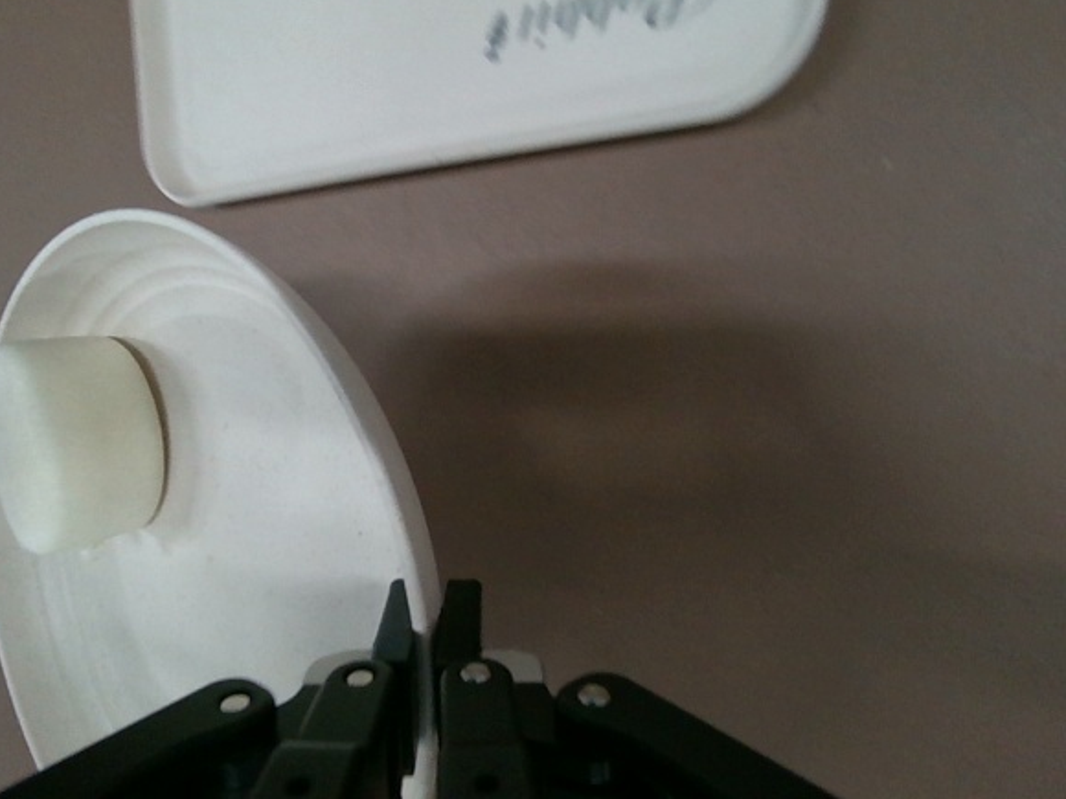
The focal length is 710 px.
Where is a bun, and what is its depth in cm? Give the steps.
Pixel: (70, 441)
Edges: (60, 338), (83, 548)
Apparent size = √((83 − 60)² + (548 − 338)²) = 211 px
True size ≈ 6.5 cm
Depth = focal length × true size ÷ apparent size = 710 × 6.5 ÷ 211 = 21.9 cm
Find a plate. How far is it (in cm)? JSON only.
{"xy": [258, 524], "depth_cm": 21.1}
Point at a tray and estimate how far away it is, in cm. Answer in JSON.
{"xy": [442, 28], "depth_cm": 26.8}
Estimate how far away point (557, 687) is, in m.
0.28
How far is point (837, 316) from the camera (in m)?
0.22
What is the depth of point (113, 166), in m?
0.38
